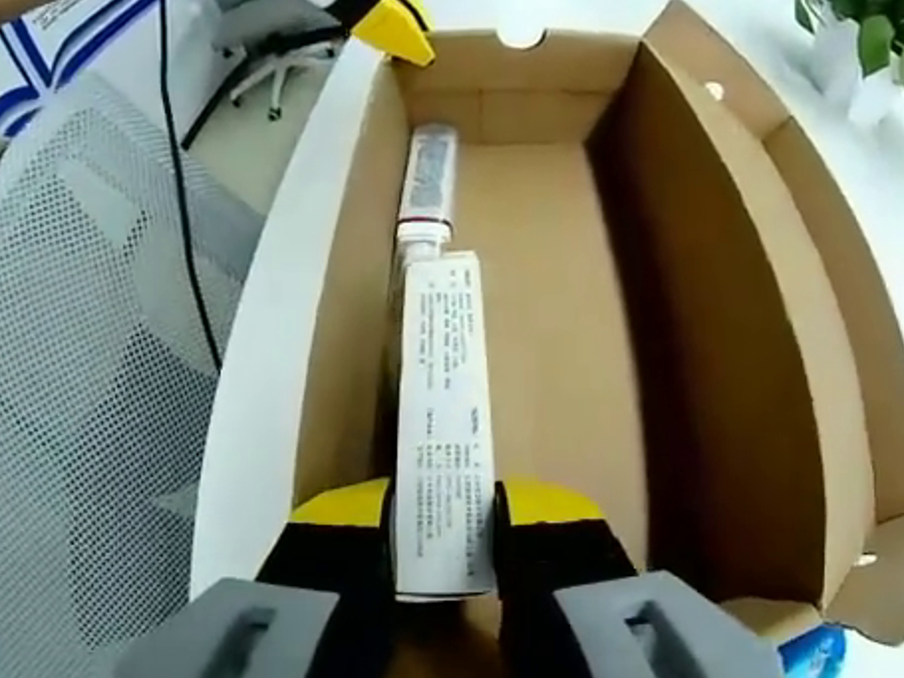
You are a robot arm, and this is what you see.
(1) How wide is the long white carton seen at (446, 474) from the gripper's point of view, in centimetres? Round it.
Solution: 3 centimetres
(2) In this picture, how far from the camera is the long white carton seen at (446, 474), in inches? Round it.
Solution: 4 inches
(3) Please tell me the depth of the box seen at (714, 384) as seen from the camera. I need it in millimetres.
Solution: 146 millimetres
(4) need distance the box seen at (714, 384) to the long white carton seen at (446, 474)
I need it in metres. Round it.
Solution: 0.12 metres
